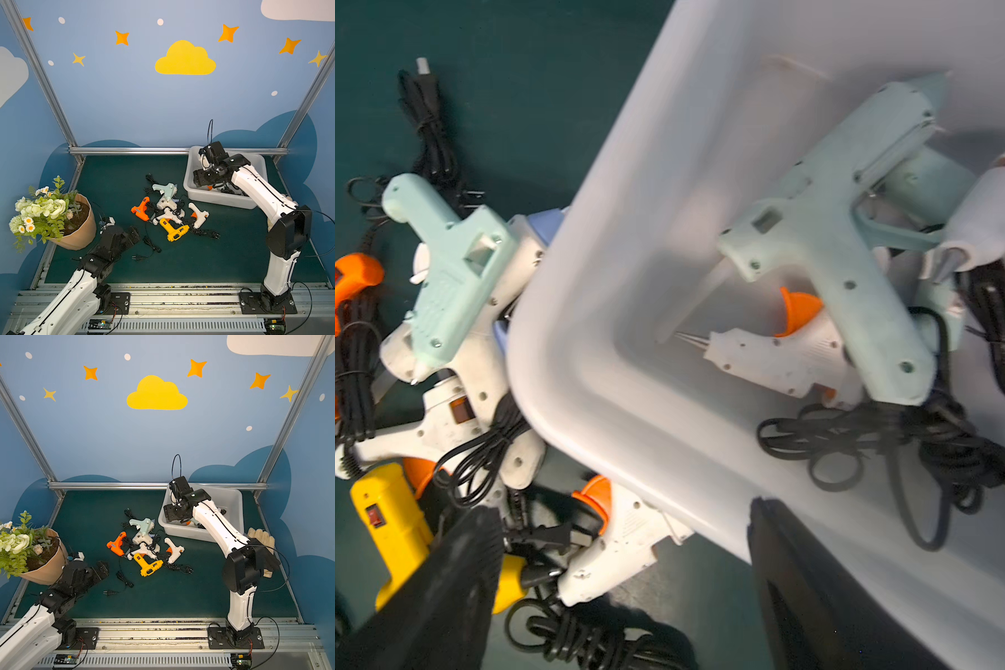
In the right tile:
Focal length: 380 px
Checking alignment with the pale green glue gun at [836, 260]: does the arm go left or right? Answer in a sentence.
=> Relative to my fingers, the pale green glue gun at [836, 260] is on my right.
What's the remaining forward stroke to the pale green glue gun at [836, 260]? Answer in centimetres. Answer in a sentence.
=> To be level with the pale green glue gun at [836, 260], the gripper must still advance 15.3 cm.
